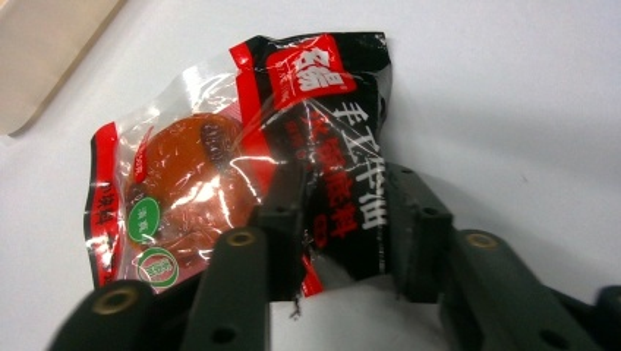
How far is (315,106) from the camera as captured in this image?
11.7 cm

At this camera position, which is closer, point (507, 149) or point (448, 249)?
point (448, 249)

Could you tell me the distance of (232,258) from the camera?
6.5 cm

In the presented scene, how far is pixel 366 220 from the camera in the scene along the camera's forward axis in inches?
3.34

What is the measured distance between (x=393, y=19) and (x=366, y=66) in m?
0.034

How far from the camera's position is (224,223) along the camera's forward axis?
4.53 inches

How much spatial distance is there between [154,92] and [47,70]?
97 mm

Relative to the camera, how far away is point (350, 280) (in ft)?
0.324

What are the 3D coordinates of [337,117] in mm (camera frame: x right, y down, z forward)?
(10, -20, 112)

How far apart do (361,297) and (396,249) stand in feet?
0.119

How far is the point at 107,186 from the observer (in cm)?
14.2

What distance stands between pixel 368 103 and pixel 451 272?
2.65 inches

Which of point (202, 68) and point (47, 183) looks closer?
point (202, 68)

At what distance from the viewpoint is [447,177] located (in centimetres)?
11.2

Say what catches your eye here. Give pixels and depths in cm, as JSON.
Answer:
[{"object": "packet", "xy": [242, 154], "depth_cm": 12.0}]

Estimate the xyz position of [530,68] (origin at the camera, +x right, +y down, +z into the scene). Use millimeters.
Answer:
(81, -40, 116)

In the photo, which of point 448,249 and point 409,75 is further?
point 409,75

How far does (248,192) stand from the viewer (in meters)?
0.110
